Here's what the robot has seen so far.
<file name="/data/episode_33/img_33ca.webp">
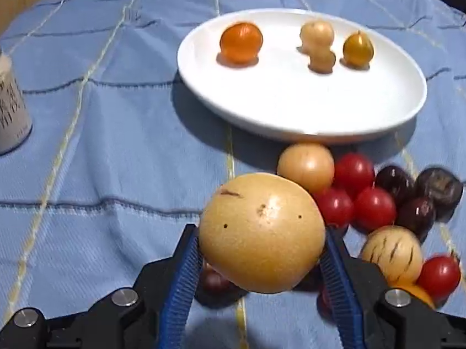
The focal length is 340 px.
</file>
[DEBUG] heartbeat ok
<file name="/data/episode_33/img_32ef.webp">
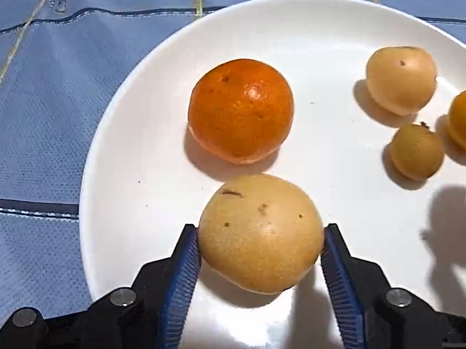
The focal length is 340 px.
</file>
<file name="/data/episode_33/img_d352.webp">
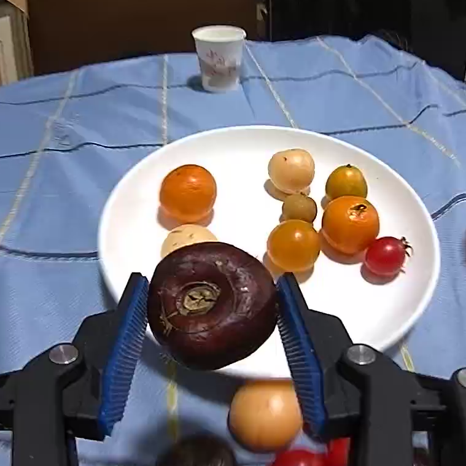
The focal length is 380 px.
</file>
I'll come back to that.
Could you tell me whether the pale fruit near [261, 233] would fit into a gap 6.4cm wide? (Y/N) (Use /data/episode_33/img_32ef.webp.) Y
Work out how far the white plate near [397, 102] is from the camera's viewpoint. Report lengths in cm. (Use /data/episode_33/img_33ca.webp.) By my estimate, the white plate near [397, 102] is 32.4cm from the camera.
